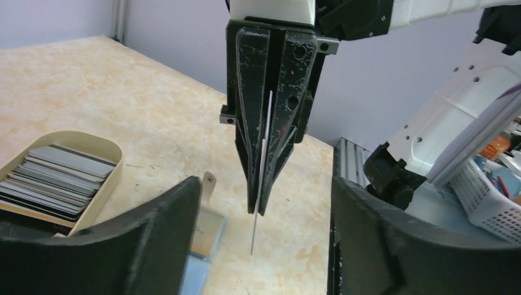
Determine the axial distance between the fingertips and the tan tray seen at (78, 141).
[A] 0.16 m
[B] 0.29 m
[C] 0.52 m
[D] 0.09 m
[A]
You're trying to reach the tan tray seen at (78, 141). Move left or right?
[A] left
[B] right
[A]
